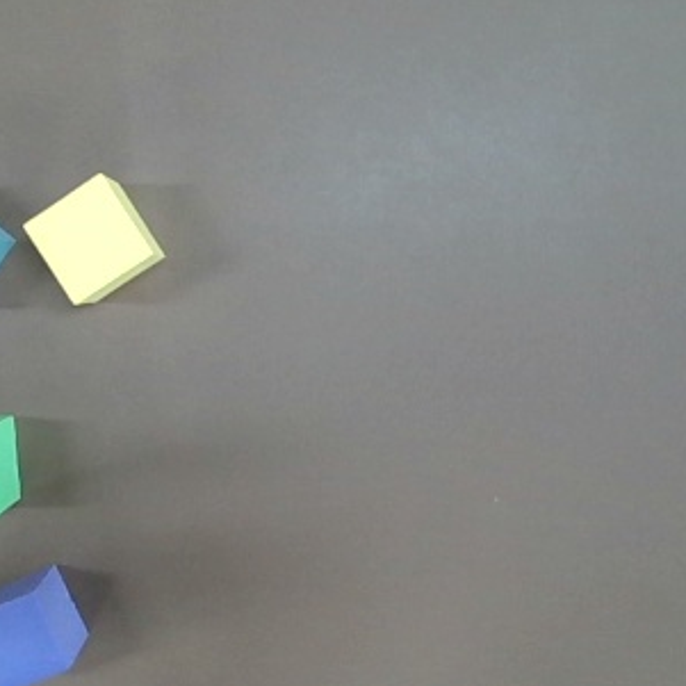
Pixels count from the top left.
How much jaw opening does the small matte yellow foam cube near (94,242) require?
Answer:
2.5 inches.
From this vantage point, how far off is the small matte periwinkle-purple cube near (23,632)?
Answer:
23.4 inches.
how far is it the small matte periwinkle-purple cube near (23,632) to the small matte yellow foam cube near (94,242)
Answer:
10.4 inches.
